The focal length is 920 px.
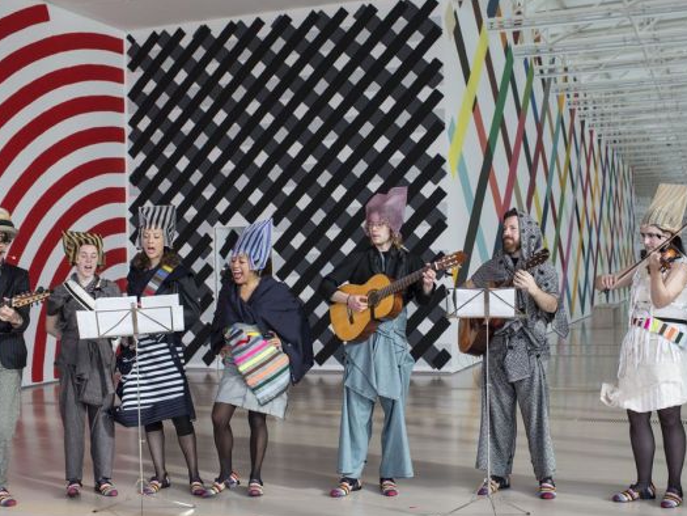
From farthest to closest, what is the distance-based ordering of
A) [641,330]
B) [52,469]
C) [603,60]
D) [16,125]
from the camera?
[603,60], [16,125], [52,469], [641,330]

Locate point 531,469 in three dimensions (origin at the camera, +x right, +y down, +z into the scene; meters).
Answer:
(0.90, 1.01, 4.41)

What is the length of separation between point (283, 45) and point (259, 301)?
16.7 ft

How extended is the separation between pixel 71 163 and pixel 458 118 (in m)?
3.57

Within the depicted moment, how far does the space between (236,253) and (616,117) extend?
14.2m

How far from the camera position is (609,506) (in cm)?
370

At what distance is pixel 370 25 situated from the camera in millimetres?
8257

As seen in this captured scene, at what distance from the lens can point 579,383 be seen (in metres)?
7.31

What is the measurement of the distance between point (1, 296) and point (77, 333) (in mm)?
350

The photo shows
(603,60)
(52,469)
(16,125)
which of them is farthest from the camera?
(603,60)

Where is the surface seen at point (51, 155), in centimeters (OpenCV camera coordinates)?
(-261, -92, 831)

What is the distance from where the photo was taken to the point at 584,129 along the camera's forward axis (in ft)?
54.3

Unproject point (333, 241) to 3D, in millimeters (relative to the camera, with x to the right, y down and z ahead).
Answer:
(-94, -149, 8379)

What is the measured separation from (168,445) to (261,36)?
4704 mm

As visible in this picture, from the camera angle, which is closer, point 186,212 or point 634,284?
point 634,284

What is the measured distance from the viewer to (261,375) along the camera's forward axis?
3.97 meters

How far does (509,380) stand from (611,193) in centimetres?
1733

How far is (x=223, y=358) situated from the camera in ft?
13.6

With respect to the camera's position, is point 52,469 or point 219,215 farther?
point 219,215

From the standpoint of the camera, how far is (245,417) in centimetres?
614

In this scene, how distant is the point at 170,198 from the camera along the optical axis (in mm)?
9089

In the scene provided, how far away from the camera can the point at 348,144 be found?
8.32 metres

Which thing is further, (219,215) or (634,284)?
(219,215)
